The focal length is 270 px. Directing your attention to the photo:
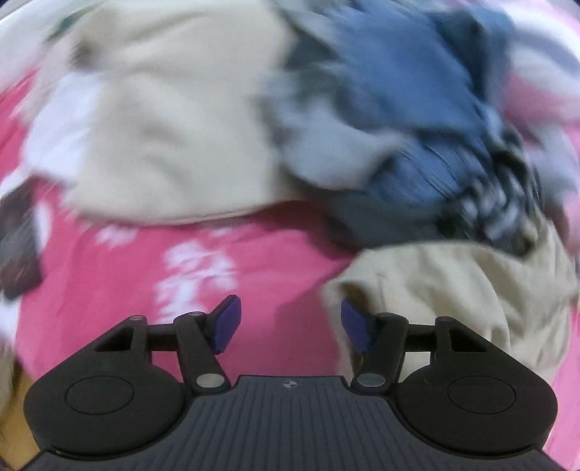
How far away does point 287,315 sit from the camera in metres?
0.250

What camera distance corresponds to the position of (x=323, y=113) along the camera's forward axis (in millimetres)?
198

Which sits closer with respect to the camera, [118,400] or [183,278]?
[118,400]

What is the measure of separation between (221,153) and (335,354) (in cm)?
21.7

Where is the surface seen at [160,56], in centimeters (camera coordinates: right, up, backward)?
(-13.9, 19.5, -21.7)

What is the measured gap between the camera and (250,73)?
0.786 ft

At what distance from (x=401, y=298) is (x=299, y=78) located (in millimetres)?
237

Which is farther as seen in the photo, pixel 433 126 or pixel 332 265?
pixel 332 265

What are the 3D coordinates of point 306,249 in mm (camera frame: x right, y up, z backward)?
(16, -10, -287)

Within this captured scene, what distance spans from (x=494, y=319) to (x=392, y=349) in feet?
0.718

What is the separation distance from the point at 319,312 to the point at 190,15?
35.7cm

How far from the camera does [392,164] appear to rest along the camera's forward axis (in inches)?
8.90

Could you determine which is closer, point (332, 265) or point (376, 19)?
point (376, 19)

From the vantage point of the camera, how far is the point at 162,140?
0.232 metres

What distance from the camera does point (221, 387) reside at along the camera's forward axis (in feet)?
0.198

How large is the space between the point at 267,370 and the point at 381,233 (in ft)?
0.564

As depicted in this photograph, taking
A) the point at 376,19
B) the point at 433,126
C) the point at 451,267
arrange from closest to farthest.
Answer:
the point at 376,19
the point at 433,126
the point at 451,267

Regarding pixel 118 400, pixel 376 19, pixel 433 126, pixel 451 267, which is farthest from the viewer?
pixel 451 267

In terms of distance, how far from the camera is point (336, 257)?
0.956ft

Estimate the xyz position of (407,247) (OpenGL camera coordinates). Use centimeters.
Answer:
(12.3, -0.8, -27.2)

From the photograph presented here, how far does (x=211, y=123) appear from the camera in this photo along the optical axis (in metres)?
0.237

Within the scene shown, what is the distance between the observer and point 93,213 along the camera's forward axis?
0.225 m

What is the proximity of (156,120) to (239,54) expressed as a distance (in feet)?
0.361
